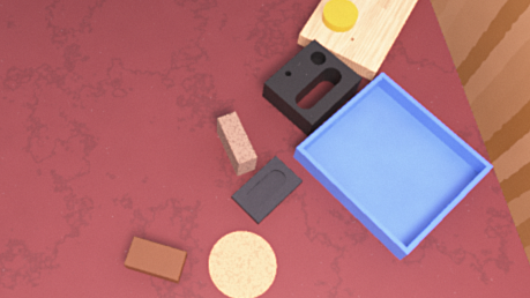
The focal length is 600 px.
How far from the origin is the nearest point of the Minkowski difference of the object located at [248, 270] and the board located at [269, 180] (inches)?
0.6
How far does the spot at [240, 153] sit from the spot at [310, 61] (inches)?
7.0
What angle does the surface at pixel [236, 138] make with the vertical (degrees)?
89
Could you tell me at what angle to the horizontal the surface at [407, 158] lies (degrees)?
0
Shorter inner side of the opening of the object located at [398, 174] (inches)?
6.5
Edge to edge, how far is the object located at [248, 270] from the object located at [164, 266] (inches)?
1.1
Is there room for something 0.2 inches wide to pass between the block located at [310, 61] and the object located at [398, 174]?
Yes
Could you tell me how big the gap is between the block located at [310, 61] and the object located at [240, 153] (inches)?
2.5
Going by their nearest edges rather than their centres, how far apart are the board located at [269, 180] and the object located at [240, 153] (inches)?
0.3
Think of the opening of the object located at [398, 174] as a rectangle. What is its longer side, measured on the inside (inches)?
7.2
